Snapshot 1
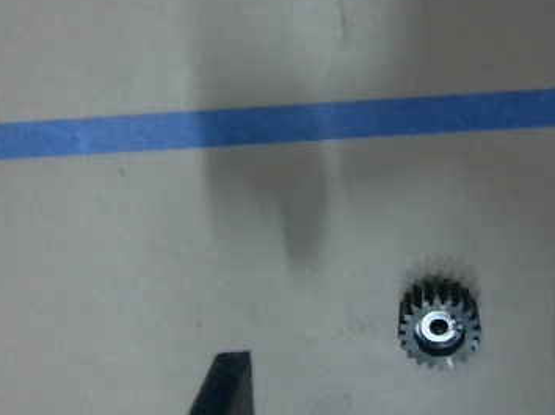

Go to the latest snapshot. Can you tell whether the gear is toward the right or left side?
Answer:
right
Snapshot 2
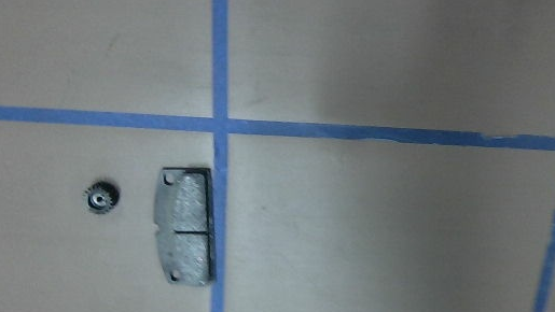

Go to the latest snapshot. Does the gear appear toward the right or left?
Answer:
left
